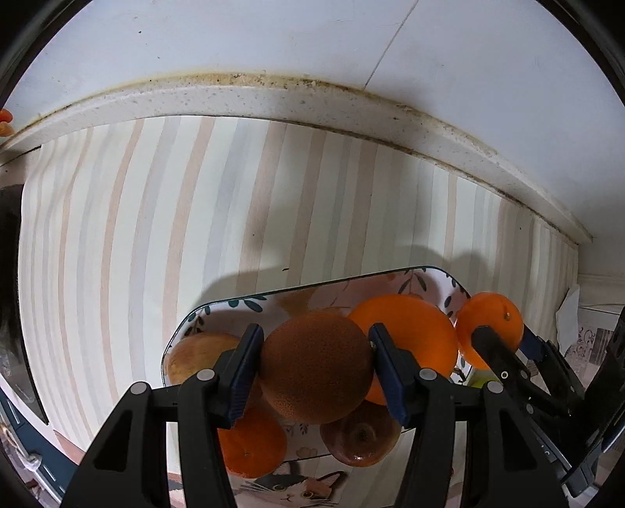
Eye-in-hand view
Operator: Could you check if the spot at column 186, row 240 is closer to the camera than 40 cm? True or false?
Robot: True.
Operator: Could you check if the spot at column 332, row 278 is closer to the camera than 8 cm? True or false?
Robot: False.
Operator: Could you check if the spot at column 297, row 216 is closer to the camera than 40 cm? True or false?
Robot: True.
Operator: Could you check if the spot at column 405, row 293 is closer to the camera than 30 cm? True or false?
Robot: True.
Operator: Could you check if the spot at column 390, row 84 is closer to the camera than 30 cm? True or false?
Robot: True.
